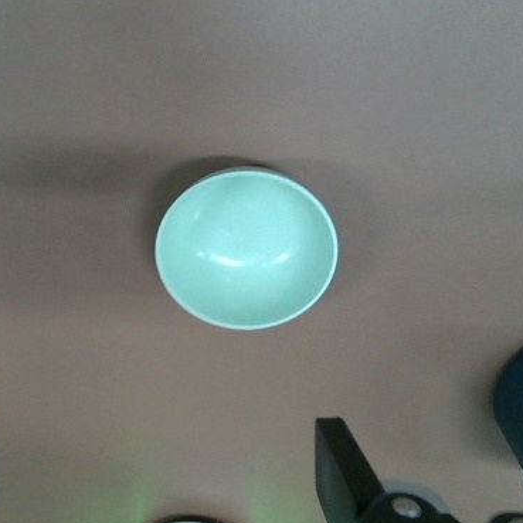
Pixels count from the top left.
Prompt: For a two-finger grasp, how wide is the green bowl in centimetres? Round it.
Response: 13

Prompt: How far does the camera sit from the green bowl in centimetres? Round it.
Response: 46

